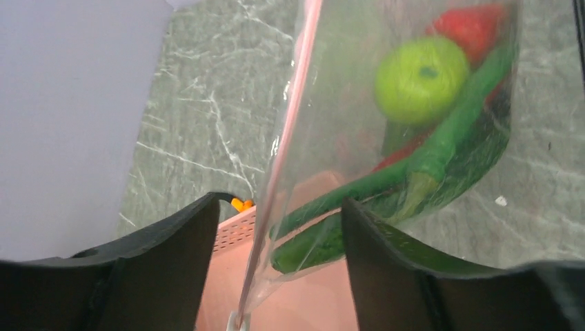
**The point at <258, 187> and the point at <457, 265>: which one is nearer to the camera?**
point at <457, 265>

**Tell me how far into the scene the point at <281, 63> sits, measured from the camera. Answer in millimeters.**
493

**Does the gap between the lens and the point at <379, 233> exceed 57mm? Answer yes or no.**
yes

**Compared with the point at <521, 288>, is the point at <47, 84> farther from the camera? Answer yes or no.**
yes

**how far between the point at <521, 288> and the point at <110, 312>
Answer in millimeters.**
73

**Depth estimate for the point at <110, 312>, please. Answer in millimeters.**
62

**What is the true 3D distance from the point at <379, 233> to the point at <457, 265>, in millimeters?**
29

